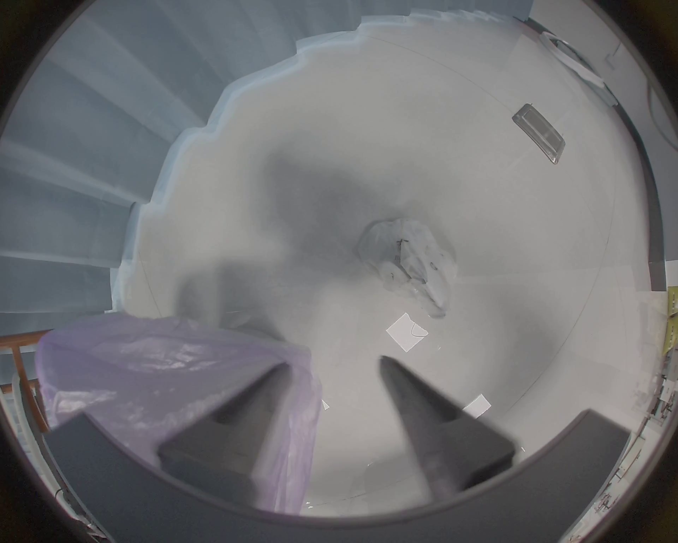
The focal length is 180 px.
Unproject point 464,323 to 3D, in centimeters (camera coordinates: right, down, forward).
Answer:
(15.8, 6.4, 19.6)

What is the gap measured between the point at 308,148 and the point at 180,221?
26.6 centimetres

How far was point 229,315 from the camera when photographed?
24.7cm

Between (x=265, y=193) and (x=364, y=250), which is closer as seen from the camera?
(x=364, y=250)

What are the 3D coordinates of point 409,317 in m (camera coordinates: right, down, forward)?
(0.085, 0.055, 0.209)

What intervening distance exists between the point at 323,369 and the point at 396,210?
225 mm

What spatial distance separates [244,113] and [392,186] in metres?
0.33

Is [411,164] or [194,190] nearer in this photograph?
[411,164]

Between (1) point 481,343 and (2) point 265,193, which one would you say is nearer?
(1) point 481,343

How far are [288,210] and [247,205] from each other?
0.234ft

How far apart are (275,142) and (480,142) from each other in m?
0.32

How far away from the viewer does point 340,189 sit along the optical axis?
22.9 cm

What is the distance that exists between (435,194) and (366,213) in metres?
0.10

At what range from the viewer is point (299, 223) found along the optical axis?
23.5cm

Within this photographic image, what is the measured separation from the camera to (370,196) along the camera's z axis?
22.2 centimetres

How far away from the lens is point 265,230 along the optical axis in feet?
0.80

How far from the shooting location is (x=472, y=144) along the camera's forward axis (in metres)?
0.20

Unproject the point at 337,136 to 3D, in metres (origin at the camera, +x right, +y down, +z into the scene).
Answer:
(-0.002, -0.199, 0.232)

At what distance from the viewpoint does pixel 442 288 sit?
0.409ft

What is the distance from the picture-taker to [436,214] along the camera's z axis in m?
0.21

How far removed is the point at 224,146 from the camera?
26.2 centimetres
